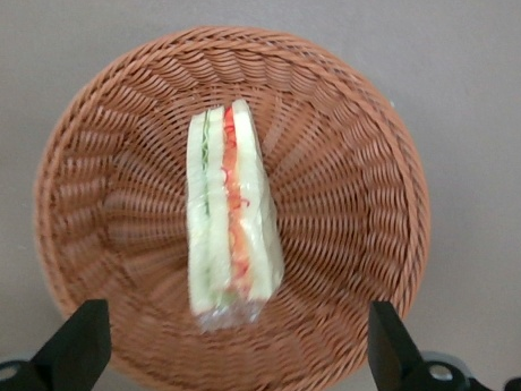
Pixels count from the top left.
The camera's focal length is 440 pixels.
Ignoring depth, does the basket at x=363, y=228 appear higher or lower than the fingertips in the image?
higher
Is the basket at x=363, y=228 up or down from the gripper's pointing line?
down
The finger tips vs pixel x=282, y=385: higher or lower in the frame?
higher
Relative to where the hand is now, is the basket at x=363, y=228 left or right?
right
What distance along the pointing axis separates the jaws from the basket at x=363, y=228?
~7.7 in
